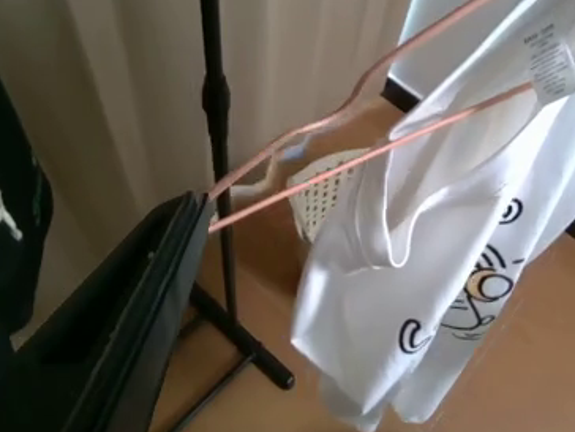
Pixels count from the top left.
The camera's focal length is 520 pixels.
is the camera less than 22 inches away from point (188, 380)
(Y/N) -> N
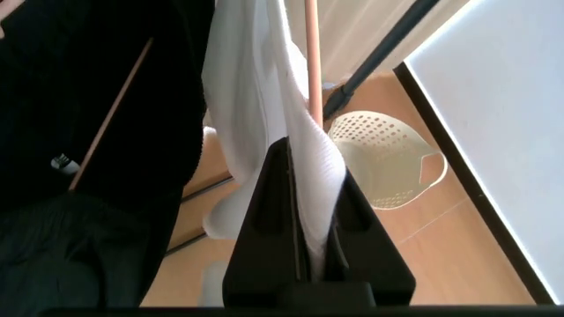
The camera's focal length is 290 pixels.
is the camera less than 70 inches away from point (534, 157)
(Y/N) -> Y
